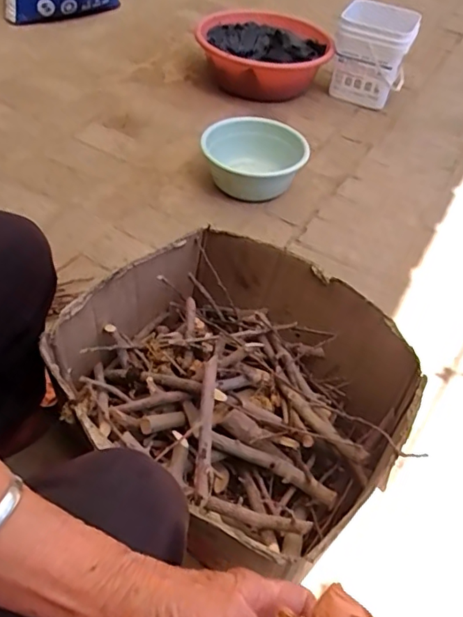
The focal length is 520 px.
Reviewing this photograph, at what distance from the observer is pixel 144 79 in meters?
1.734

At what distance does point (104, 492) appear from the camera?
35.7 cm

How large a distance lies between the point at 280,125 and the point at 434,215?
47.8cm

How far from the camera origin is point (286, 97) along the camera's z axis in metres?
1.634

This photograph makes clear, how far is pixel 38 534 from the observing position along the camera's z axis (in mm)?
300

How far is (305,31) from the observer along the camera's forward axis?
178.0 cm

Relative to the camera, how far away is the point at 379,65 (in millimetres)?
1608

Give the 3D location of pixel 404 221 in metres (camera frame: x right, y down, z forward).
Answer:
(0.447, -0.226, 1.339)

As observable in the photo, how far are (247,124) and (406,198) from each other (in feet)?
1.625

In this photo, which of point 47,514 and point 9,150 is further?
point 9,150

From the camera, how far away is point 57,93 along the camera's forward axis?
163.7cm

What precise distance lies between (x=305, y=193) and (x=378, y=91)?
547 millimetres

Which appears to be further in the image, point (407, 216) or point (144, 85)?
point (144, 85)

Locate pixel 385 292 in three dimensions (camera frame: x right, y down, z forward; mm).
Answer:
(341, -36, 1149)

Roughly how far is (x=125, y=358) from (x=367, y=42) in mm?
1306

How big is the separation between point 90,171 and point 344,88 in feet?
2.993

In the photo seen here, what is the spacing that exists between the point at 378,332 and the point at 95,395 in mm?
426

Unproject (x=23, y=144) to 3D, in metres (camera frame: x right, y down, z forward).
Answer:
(-0.568, -0.448, 1.412)

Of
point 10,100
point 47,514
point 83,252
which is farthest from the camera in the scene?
point 10,100

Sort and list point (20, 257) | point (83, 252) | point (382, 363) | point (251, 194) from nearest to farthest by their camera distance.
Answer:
1. point (20, 257)
2. point (382, 363)
3. point (83, 252)
4. point (251, 194)

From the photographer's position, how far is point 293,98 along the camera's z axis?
65.34 inches

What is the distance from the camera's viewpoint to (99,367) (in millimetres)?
842

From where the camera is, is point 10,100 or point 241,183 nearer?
point 241,183
